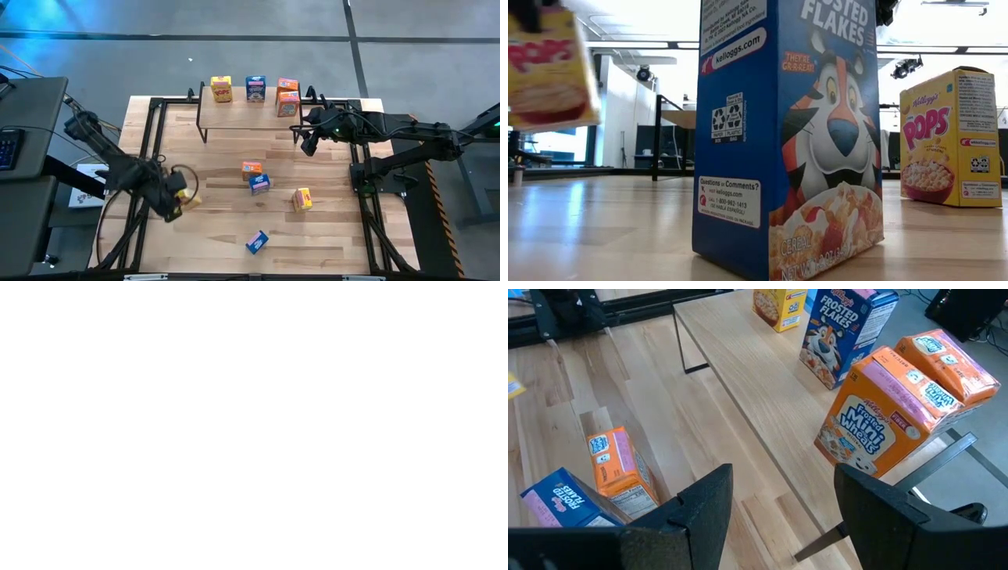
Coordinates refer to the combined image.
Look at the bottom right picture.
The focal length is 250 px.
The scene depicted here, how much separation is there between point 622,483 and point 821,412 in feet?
0.78

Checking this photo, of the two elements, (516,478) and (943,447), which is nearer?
(943,447)

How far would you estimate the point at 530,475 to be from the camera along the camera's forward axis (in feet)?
1.23

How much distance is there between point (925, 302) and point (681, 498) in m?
3.22

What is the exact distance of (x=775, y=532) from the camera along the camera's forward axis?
0.37 metres

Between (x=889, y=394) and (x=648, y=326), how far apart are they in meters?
0.59

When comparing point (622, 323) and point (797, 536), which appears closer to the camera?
point (797, 536)

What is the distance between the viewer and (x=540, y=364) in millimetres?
491

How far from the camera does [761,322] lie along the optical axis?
39.9 cm

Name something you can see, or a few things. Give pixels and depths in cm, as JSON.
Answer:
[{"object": "yellow box", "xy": [773, 305], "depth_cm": 36.3}]

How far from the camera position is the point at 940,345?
7.96 inches

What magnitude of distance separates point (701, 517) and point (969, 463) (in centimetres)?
190.3

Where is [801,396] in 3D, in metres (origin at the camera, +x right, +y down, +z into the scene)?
(0.049, -0.041, 0.322)

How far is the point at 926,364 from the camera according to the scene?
0.640 feet

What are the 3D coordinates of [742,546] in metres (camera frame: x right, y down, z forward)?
(-0.029, 0.164, 0.354)

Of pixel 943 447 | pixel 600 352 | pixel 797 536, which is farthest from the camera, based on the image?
pixel 600 352

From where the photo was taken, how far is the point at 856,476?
0.09 metres

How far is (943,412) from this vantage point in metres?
0.16
